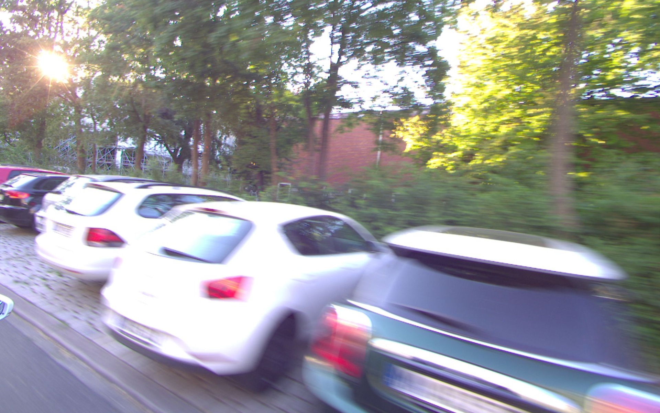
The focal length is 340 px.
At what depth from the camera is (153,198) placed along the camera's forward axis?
4657 millimetres

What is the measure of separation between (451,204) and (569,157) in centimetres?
204

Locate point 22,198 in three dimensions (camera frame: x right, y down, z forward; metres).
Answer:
(-6.81, -0.36, 7.48)

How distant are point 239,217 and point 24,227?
870 cm

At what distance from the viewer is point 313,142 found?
9556 millimetres

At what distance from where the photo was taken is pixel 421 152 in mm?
20412

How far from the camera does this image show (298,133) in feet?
36.2

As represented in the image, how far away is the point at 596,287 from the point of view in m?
1.59

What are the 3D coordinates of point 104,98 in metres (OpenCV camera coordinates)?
(-8.98, -4.45, 13.40)

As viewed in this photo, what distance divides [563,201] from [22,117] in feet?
82.6

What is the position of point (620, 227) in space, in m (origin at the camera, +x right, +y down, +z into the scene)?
(3.90, 0.15, 4.57)

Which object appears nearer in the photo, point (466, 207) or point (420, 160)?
point (466, 207)

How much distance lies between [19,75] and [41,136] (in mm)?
6964

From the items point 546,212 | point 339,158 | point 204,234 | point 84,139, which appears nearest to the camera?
point 204,234

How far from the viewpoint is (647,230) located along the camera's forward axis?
4.52 metres

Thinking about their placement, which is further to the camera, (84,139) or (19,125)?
(19,125)

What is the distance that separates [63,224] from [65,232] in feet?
0.63

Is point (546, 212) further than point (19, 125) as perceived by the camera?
No

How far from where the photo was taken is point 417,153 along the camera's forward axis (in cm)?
2105

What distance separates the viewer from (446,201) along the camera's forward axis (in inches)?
277

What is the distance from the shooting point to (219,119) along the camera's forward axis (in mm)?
10293

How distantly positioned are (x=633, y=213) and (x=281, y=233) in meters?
4.76

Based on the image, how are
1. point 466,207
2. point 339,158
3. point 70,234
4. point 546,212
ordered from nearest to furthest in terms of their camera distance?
point 70,234 < point 546,212 < point 466,207 < point 339,158
